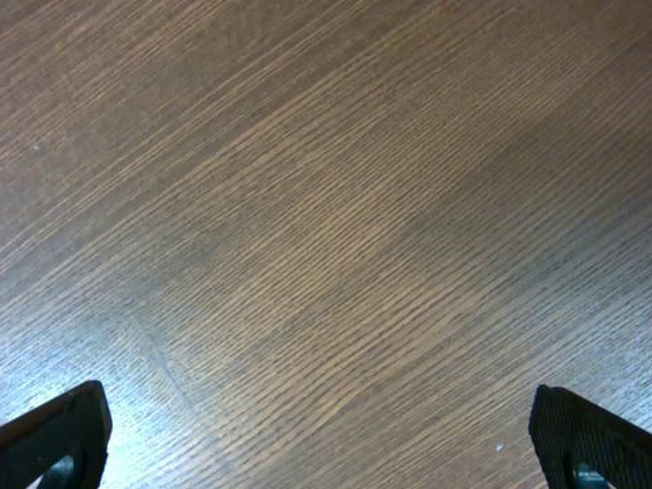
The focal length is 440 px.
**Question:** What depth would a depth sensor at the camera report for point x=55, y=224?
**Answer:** 0.231 m

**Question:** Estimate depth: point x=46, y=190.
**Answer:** 0.232 m

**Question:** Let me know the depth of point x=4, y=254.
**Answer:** 0.232 m

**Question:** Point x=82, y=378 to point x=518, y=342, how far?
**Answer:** 0.219 m

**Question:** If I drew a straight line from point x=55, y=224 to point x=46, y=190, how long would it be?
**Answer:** 0.019 m

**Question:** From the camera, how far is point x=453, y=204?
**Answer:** 0.217 m

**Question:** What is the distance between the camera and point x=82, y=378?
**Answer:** 0.225 m

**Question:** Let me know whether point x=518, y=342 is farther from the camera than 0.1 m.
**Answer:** yes

